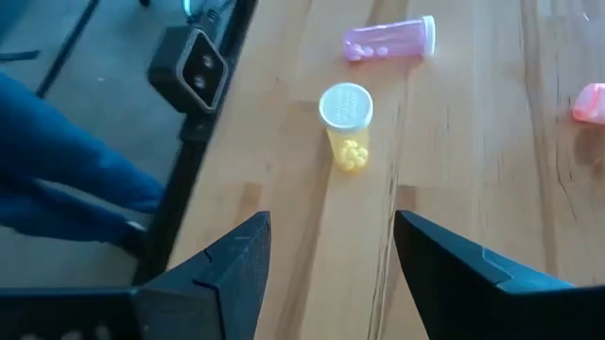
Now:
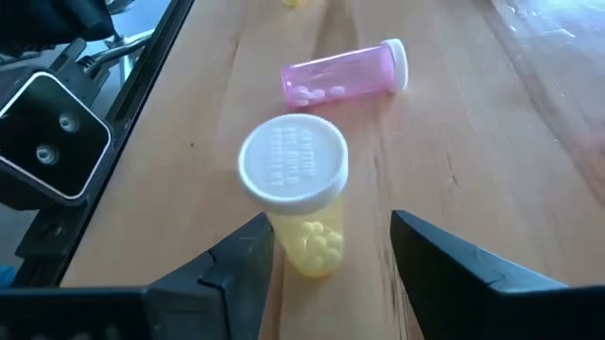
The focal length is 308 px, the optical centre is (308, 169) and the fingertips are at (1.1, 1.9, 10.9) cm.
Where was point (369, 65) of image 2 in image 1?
[407, 35]
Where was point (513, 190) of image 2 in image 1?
[484, 138]
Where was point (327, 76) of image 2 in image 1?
[376, 40]
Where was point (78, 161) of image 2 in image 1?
[211, 86]
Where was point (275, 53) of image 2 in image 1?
[340, 10]
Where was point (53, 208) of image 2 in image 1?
[195, 113]
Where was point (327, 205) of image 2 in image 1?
[359, 134]
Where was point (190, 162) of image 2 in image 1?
[276, 92]
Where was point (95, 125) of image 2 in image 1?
[220, 62]
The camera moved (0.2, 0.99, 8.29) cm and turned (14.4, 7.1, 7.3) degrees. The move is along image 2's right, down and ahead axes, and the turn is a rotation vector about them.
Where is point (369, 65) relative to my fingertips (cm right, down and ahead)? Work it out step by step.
Same point in image 1: (407, 35)
Lens distortion: small
Corrected for the turn = (407, 35) rotated by (-14.4, -7.1, -7.3) degrees = (349, 114)
Shift in y = 114 - 65 = 49 px
Pixels from centre = 114 - 169 = -55 px
Depth = (focal length * move down - pixels from centre * move ahead) / shift = (308 * 0.99 - (-55) * 8.29) / 49 = (304.92 - (-455.95)) / 49 = 760.87 / 49 = 15.5 cm
Right of the camera = (x - centre x) * depth / focal length = (369 - 308) * 15.5 / 308 = 3.1 cm
Down from the camera = (y - centre y) * depth / focal length = (65 - 169) * 15.5 / 308 = -5.2 cm
Offset = (right, down, depth) - fingertips = (3.1, -5.2, 15.5) - (1.1, 1.9, 10.9) = (2.0, -7.1, 4.6) cm
If I closed now, would that point be between the fingertips? no
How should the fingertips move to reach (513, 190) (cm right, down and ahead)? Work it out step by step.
Same point in image 1: (484, 138)
Lens distortion: small
Corrected for the turn = (484, 138) rotated by (-14.4, -7.1, -7.3) degrees = (436, 197)
Shift in x = 436 - 513 = -77 px
Pixels from centre = 436 - 308 = 128 px
Depth = (focal length * move right - pixels from centre * move ahead) / shift = (308 * 0.2 - 128 * 8.29) / (-77) = (61.6 - 1061.12) / (-77) = -999.52 / (-77) = 13.0 cm
Right of the camera = (x - centre x) * depth / focal length = (513 - 308) * 13.0 / 308 = 8.7 cm
Down from the camera = (y - centre y) * depth / focal length = (190 - 169) * 13.0 / 308 = 0.9 cm
Offset = (right, down, depth) - fingertips = (8.7, 0.9, 13.0) - (1.1, 1.9, 10.9) = (7.6, -1.0, 2.1) cm
If I closed now, would that point be between the fingertips? no
